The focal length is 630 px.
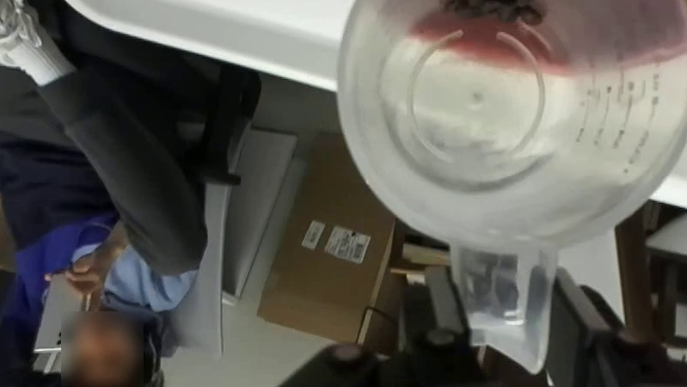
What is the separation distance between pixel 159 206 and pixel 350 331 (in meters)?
0.93

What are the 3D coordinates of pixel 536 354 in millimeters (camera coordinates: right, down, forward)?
(48, 41, 154)

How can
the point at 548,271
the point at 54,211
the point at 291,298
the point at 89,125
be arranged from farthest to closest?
the point at 291,298 → the point at 54,211 → the point at 89,125 → the point at 548,271

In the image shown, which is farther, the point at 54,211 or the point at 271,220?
the point at 271,220

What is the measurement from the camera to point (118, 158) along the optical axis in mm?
1052

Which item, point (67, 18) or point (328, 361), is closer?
point (328, 361)

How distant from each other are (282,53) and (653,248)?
96.9 centimetres

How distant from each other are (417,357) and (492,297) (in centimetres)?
4.0

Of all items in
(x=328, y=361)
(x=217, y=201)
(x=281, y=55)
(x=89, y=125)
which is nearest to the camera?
(x=328, y=361)

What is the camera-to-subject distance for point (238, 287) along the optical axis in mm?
2135

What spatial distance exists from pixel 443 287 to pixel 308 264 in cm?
192.8

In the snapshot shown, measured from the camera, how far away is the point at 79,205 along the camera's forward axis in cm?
125.7

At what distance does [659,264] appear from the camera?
113.9 centimetres

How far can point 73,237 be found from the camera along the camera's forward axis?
1.25 m

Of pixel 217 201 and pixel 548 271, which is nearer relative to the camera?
pixel 548 271

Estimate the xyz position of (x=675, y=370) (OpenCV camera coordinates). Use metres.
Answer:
(0.064, 0.034, 0.116)

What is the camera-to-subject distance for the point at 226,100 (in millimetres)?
1368

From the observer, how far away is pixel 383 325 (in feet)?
5.66

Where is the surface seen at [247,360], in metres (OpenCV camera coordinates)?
(-0.389, 0.678, 2.533)

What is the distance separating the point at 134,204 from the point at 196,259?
0.531 ft

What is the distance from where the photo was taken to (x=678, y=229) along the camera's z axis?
1.04 meters

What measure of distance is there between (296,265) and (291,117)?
0.58m

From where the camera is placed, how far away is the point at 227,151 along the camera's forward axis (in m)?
1.34
